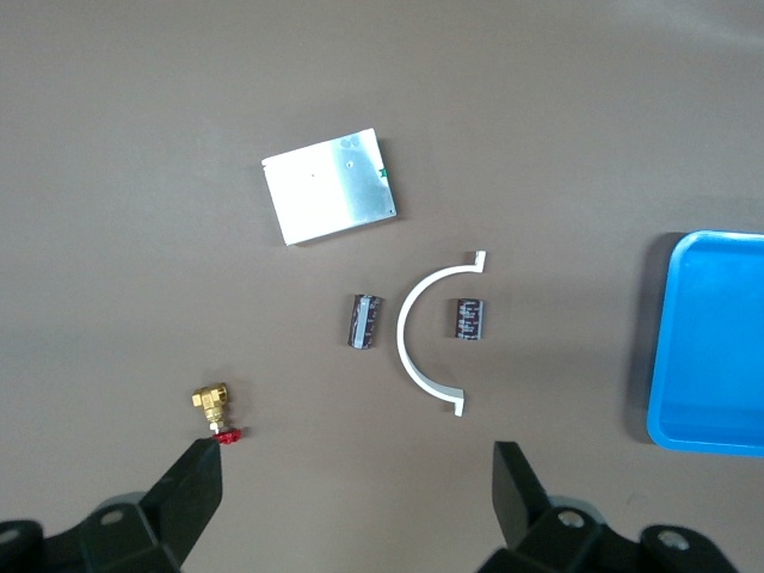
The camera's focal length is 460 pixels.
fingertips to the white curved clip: 40.6 cm.
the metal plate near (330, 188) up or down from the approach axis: Up.
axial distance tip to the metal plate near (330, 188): 36.7 cm.
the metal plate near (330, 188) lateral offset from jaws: Left: 5.3 cm.
